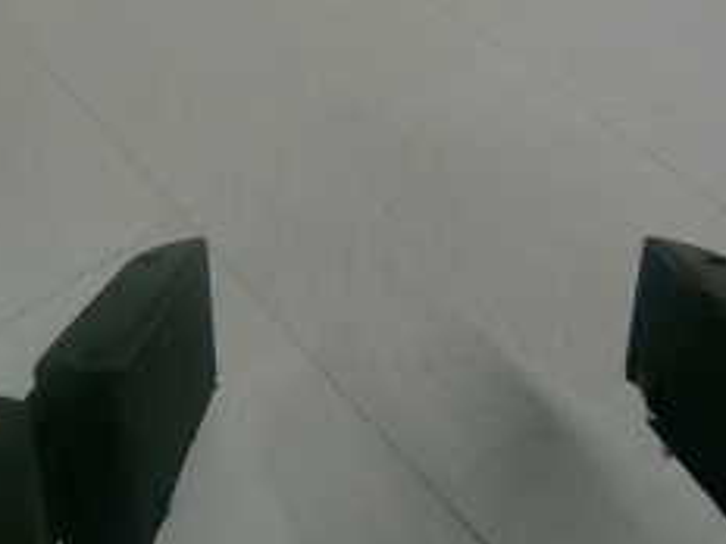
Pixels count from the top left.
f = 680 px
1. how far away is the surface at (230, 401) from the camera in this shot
About 12.0 cm from the camera.
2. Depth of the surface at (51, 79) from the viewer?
Estimated at 15.5 cm.
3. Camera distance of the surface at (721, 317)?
Looks like 7.8 cm.
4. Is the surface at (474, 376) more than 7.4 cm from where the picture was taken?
yes
